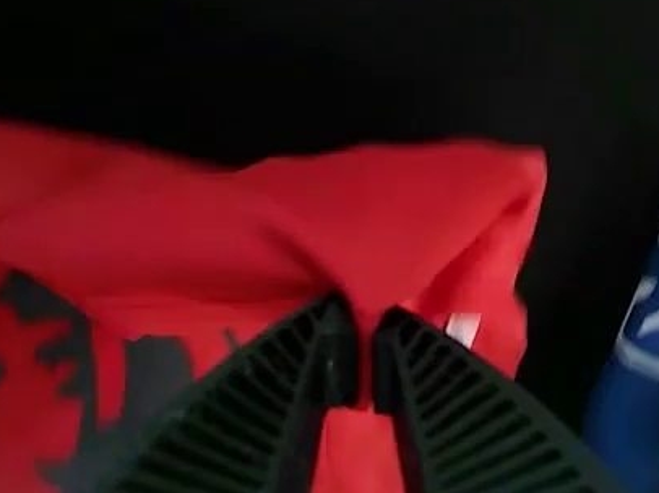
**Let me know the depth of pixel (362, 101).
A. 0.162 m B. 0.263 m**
B

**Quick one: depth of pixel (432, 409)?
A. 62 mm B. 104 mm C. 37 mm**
B

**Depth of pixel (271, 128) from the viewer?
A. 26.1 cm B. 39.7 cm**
A

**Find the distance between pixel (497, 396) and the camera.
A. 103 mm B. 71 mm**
A

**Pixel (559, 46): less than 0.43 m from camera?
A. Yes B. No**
A

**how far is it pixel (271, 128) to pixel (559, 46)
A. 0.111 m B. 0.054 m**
A

